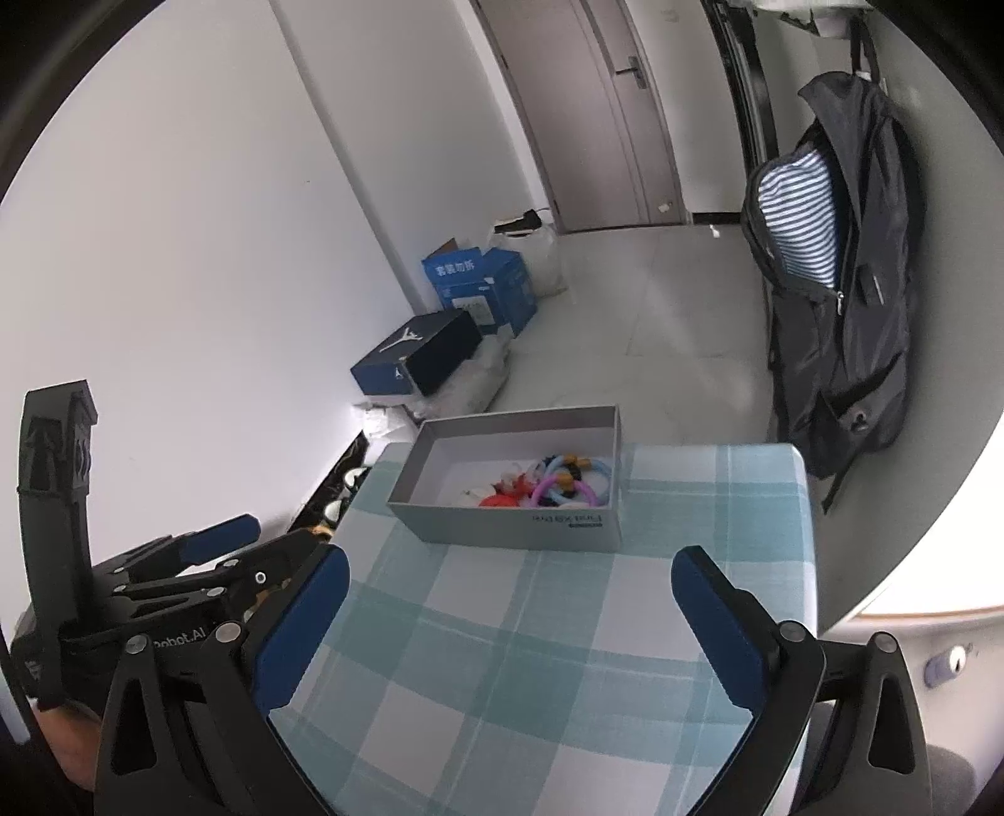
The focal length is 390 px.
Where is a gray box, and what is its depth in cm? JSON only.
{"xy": [465, 451], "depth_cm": 37.4}
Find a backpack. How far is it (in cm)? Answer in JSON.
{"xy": [831, 293], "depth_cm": 25.5}
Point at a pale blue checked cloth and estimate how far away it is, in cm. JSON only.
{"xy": [472, 681], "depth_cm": 23.6}
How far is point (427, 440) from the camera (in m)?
0.359
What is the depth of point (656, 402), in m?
0.971
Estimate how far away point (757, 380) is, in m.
0.896
